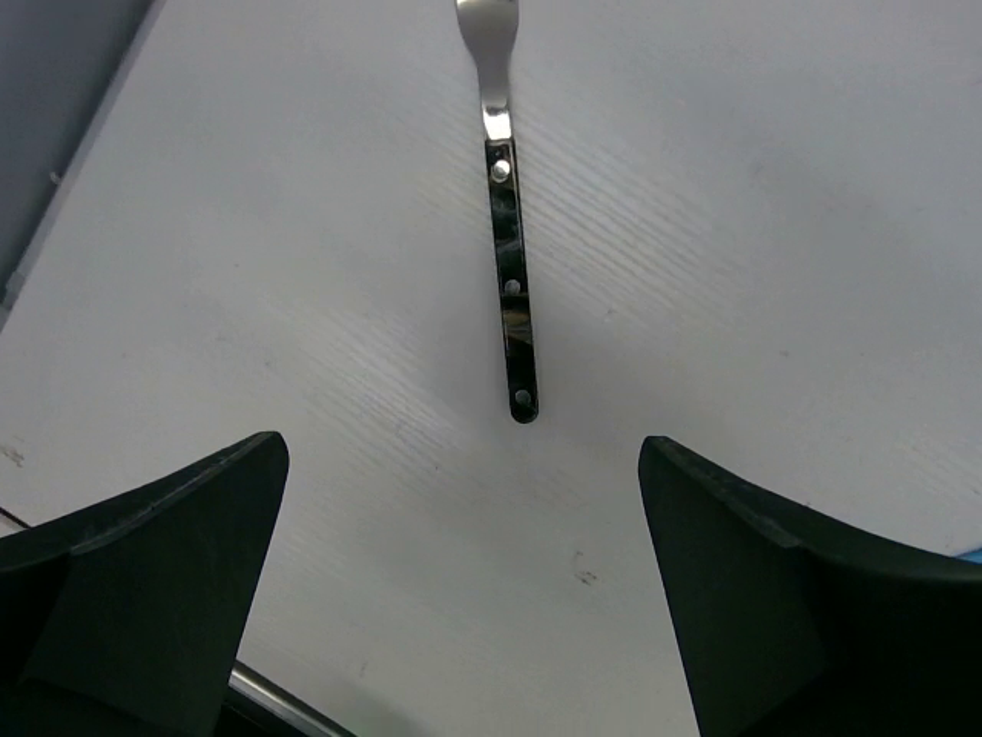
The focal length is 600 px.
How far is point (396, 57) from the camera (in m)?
0.24
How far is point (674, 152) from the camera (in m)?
0.24
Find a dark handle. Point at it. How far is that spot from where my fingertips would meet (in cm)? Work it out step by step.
Where the fingertips would meet: pixel (462, 446), depth ≈ 14.9 cm
Dark handle: pixel (499, 152), depth ≈ 23.6 cm
Forward = object depth - fingertip depth = 23.6 - 14.9 = 8.7 cm
Right of the fingertips ≈ 1.1 cm
Down from the fingertips ≈ -10.6 cm
Distance = √(forward² + right² + down²) = √(8.7² + 1.1² + (-10.6)²) = 13.8 cm
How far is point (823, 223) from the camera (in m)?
0.24
